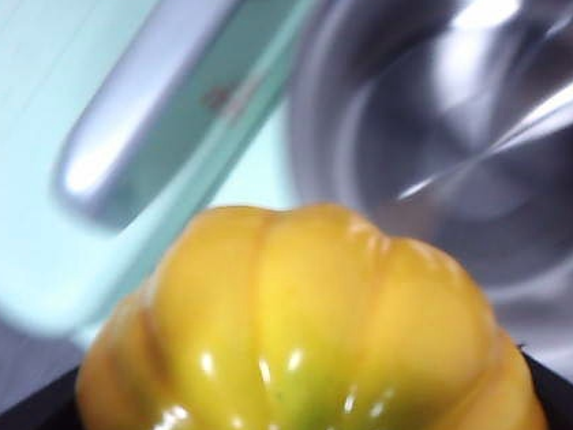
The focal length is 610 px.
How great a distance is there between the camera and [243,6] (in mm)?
207

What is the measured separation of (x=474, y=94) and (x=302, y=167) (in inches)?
3.30

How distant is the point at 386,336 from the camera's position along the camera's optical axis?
8.2 centimetres

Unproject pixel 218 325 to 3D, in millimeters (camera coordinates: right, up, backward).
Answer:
(-9, -15, -82)

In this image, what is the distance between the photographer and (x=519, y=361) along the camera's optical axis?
9.5cm

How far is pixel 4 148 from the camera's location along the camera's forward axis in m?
0.246

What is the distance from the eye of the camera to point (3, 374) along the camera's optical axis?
0.337 m

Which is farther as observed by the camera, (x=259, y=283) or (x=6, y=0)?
(x=6, y=0)

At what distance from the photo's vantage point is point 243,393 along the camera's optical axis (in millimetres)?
79

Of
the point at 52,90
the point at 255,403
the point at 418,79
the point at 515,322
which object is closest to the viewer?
the point at 255,403

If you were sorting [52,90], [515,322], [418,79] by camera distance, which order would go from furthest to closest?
[52,90], [418,79], [515,322]

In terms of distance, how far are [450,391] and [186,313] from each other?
0.037 m

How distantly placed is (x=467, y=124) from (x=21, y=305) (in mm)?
188

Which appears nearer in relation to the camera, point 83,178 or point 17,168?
point 83,178

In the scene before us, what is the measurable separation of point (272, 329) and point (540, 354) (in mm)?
135

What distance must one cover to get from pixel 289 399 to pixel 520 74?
184mm

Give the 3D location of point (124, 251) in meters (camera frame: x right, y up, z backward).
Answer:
(-0.064, -0.015, -0.244)

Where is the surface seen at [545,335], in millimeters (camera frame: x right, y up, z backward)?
(81, -38, -192)

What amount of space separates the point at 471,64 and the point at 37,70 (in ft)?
0.540

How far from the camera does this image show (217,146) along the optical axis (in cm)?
24.8

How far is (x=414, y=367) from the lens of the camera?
80 millimetres

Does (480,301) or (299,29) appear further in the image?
(299,29)

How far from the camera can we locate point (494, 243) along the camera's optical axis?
0.226 metres
